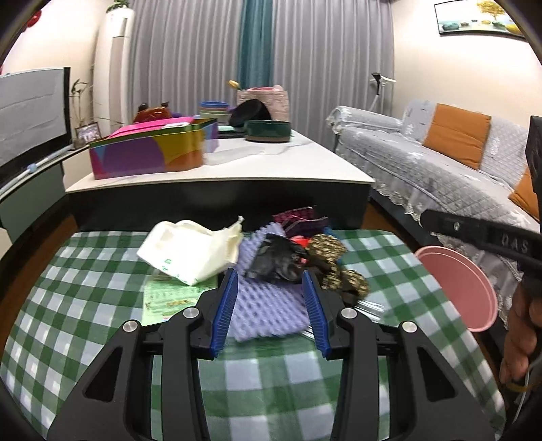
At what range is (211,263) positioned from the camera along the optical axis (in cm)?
20.8

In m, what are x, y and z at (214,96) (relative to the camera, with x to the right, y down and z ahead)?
(-0.558, -1.230, 1.743)

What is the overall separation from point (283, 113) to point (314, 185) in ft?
1.980

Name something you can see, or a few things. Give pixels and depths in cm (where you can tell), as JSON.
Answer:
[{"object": "checked tabletop", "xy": [85, 288]}, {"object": "black crumpled wrapper", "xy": [276, 260], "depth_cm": 22.2}, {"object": "lilac foam sheet", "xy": [268, 312], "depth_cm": 18.8}, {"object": "cream paper bag", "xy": [190, 251], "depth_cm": 25.3}]

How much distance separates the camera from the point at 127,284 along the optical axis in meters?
0.229

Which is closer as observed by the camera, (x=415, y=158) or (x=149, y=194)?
(x=149, y=194)

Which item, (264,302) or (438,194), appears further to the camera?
(438,194)

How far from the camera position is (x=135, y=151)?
0.286m

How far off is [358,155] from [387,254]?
45.74 inches

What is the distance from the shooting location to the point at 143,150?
0.287 m

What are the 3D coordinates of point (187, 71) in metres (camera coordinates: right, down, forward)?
(-0.828, -1.484, 1.559)

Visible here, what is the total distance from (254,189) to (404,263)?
272 mm

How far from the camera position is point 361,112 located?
1494mm

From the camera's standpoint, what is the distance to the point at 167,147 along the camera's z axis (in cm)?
29.3

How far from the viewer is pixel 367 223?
40.23 inches

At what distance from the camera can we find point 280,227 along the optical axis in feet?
0.891

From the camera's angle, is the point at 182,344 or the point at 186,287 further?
the point at 186,287

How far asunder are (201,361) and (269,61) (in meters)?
2.243
